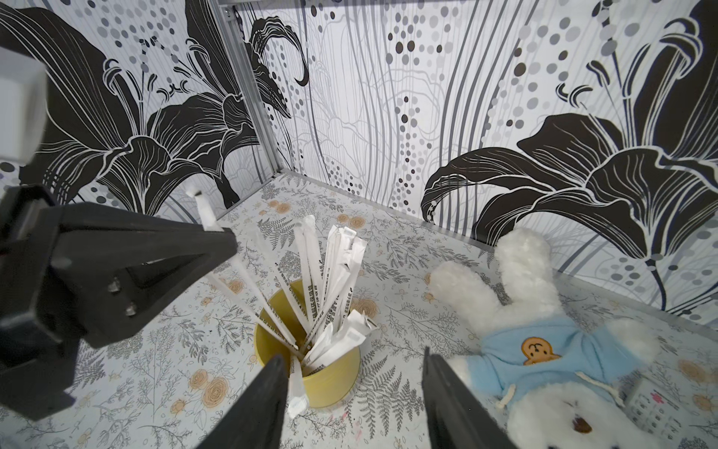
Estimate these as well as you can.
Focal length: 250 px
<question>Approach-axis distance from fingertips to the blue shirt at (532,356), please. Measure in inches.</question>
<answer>~5.6 inches.</answer>
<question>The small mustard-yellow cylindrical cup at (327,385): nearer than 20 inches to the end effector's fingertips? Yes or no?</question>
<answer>Yes.</answer>
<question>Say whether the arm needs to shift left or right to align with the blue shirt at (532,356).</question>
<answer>Right.</answer>
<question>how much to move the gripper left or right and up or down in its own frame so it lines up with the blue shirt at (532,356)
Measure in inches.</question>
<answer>8.2 inches right, then 7.0 inches down.</answer>
